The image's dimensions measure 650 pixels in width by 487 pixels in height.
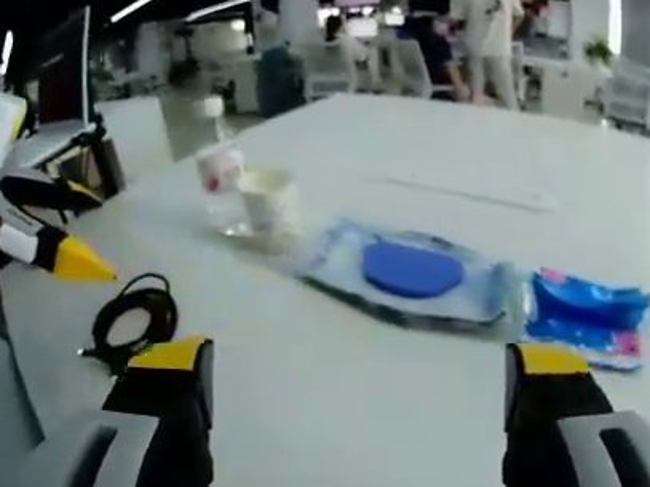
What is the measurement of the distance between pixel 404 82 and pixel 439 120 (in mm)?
1859

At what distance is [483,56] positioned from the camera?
6.765ft

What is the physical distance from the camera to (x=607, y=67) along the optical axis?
1989mm

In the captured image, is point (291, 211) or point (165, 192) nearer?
point (291, 211)

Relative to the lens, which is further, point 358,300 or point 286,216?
point 286,216

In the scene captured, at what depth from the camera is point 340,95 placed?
112.0 centimetres

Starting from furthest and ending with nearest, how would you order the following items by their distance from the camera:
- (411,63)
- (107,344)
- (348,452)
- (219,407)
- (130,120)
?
(411,63)
(130,120)
(107,344)
(219,407)
(348,452)

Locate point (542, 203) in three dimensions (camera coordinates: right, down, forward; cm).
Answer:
(32.0, -5.0, 42.6)

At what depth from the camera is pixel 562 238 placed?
356mm

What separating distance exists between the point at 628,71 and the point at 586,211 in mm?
3006

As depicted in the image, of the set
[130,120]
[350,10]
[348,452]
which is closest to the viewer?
[348,452]

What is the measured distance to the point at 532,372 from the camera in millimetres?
80

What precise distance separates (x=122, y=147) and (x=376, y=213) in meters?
1.87

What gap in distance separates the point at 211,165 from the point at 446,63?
228.5cm

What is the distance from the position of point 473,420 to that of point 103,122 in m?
0.91

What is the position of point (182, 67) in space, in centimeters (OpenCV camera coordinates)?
(-252.8, -291.5, 489.5)

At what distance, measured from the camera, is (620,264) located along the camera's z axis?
295 millimetres

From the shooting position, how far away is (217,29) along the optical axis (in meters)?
4.67

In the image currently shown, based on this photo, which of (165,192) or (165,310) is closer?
(165,310)

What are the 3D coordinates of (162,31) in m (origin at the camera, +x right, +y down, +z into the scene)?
(-3.015, -3.612, 4.630)

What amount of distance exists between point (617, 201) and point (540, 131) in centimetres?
36.1

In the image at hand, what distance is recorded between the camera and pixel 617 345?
20.9 centimetres

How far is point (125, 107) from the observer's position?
1699 mm
